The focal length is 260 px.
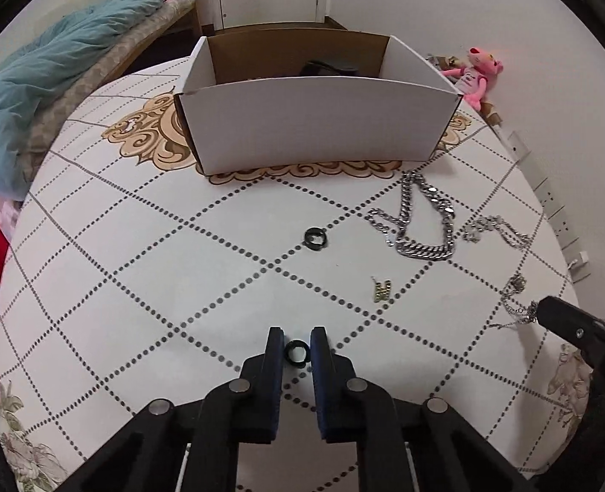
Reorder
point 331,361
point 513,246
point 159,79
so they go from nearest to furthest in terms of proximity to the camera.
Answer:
point 331,361 < point 513,246 < point 159,79

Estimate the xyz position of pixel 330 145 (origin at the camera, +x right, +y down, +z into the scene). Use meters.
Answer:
(0.019, -0.068, 0.168)

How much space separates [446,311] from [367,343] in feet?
0.18

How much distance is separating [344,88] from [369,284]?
0.11 metres

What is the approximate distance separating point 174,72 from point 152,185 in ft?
0.72

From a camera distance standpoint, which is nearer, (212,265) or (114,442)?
(114,442)

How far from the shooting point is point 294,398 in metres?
0.11

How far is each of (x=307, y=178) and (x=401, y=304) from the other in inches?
3.98

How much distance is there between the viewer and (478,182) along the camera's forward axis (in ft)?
0.63

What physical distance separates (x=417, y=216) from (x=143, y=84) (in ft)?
1.19

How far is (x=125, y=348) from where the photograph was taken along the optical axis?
11.5 cm

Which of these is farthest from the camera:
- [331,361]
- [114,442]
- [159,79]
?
[159,79]

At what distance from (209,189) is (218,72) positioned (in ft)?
0.43

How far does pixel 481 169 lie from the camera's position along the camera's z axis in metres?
0.20

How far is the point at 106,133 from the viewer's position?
0.20 m

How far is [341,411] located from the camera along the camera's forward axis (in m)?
0.07

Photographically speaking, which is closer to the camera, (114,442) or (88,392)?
(114,442)

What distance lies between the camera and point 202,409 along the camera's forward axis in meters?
0.06

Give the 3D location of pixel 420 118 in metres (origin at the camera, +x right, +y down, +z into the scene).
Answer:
(0.080, -0.088, 0.151)

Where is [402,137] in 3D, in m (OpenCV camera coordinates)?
(0.071, -0.079, 0.167)

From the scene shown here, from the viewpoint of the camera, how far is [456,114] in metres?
0.24

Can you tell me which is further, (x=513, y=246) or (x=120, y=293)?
(x=513, y=246)

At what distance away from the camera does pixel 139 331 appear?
0.396 feet
